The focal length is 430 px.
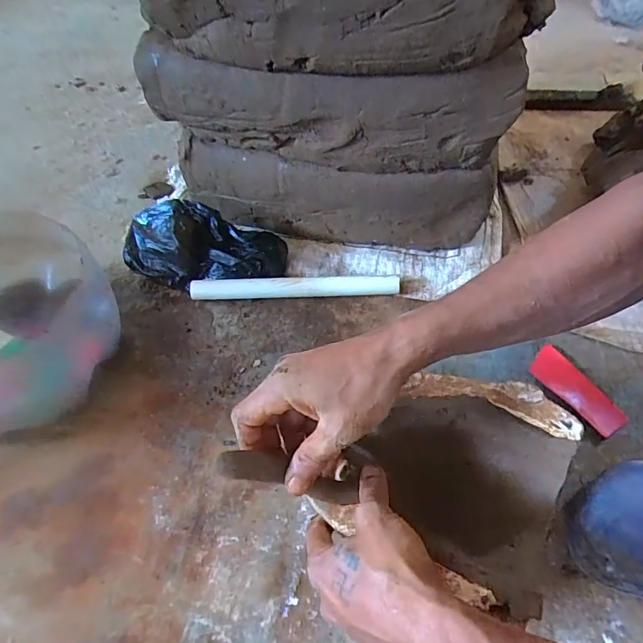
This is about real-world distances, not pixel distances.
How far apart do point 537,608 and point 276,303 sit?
0.407m

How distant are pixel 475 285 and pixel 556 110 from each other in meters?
0.682

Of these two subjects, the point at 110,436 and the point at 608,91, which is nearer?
the point at 110,436

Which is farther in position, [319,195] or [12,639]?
[319,195]

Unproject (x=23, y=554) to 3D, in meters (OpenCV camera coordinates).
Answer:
(-0.275, 0.215, 0.399)

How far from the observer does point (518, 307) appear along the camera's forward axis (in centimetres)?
31.3

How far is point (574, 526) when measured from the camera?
36.7 cm

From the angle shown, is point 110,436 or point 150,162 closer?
point 110,436

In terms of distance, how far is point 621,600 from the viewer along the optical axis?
14.47 inches

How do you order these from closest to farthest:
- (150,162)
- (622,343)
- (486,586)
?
1. (486,586)
2. (622,343)
3. (150,162)

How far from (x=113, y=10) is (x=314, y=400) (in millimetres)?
1484

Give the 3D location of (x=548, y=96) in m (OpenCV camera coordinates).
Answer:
(0.428, -0.424, 0.817)

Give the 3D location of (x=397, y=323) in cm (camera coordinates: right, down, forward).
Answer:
(5.7, 0.1, 32.4)

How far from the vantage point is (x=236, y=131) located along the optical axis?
1.684ft

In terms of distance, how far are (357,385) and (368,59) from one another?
29.9 centimetres

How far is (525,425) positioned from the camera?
377mm

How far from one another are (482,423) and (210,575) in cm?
28.1

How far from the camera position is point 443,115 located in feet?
1.428

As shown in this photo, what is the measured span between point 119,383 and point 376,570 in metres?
0.362

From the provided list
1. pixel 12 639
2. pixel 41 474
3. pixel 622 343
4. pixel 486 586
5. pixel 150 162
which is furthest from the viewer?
pixel 150 162

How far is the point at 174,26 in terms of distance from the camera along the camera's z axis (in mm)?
437

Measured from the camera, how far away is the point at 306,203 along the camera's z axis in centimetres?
56.7

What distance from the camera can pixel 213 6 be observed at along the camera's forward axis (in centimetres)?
39.4
